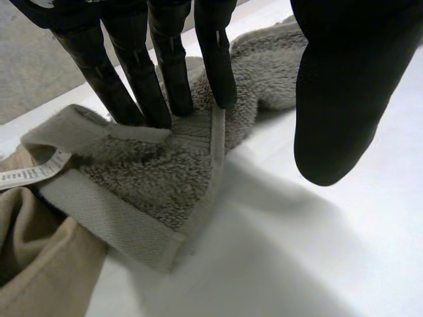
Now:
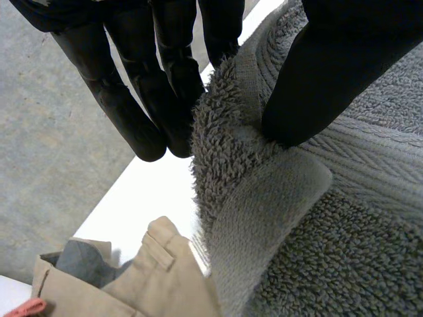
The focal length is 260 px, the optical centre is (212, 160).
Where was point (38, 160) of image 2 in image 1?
out of view
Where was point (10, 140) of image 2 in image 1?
out of view
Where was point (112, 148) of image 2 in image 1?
[49, 72]
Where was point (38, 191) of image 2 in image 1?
out of view
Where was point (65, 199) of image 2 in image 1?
out of view
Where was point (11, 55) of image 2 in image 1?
out of view
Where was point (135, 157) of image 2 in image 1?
[70, 91]
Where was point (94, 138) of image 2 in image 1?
[32, 54]
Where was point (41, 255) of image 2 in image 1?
out of view
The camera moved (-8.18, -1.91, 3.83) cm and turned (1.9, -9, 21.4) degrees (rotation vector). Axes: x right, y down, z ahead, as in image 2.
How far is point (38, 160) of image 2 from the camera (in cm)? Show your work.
Same point in image 1: out of view, so can't triangulate
Estimated depth: about 49.2 cm
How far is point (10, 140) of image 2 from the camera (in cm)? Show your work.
Same point in image 1: out of view, so can't triangulate
Estimated depth: about 46.5 cm
